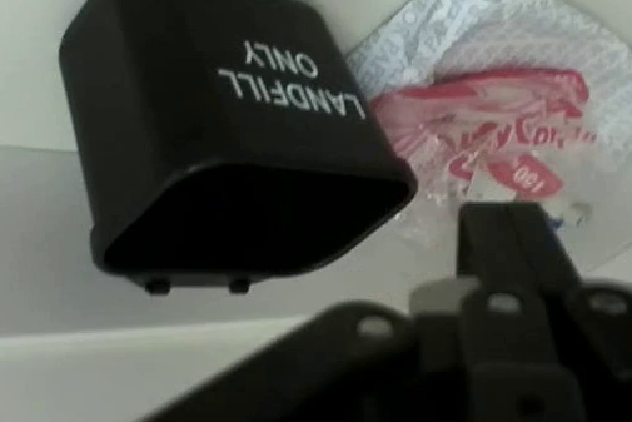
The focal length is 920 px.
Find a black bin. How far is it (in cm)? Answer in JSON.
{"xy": [238, 100], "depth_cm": 49.4}
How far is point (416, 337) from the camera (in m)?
0.12
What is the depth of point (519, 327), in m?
0.12
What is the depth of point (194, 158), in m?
0.46
